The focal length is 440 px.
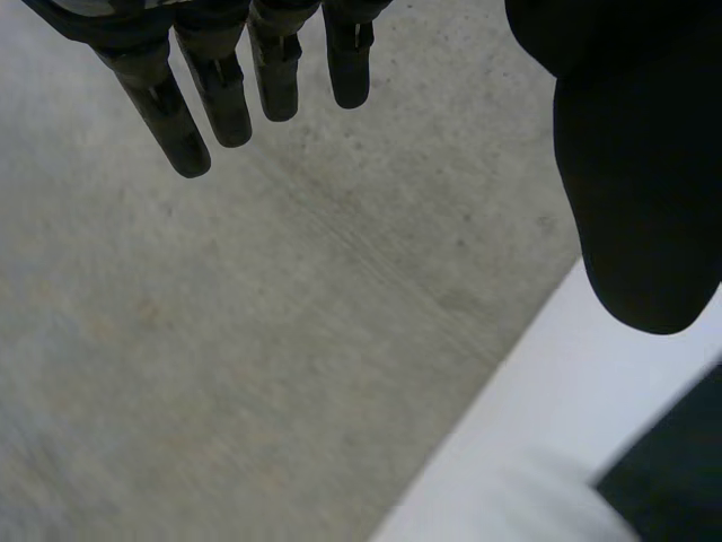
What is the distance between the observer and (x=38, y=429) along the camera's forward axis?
53.5 centimetres

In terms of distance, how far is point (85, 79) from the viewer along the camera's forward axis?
0.603 meters

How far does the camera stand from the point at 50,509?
52.5 centimetres

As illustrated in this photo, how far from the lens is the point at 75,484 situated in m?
0.531

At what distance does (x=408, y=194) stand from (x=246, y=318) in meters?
0.284

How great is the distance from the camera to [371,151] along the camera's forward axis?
0.639 m

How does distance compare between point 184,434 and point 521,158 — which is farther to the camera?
point 521,158

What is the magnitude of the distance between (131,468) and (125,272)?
0.244 meters

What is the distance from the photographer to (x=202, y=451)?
0.554 meters

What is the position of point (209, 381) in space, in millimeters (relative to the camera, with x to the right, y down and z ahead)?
(-196, 137, 567)

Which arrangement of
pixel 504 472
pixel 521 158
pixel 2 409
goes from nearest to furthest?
pixel 504 472
pixel 2 409
pixel 521 158

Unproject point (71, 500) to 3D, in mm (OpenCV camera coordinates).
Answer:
(-350, 272, 528)

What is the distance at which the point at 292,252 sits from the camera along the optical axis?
1.982 ft

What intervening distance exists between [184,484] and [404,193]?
1.573 feet

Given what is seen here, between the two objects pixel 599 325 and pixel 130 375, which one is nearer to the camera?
pixel 599 325

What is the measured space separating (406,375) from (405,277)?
134 millimetres

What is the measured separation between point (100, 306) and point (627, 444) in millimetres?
586

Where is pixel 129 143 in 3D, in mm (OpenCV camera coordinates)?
(-316, -178, 598)

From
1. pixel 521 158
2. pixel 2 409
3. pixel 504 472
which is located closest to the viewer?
pixel 504 472

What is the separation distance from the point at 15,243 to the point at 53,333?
0.128m

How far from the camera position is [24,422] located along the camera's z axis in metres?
0.534

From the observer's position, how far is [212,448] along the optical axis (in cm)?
55.6

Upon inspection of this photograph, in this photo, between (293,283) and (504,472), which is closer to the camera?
(504,472)
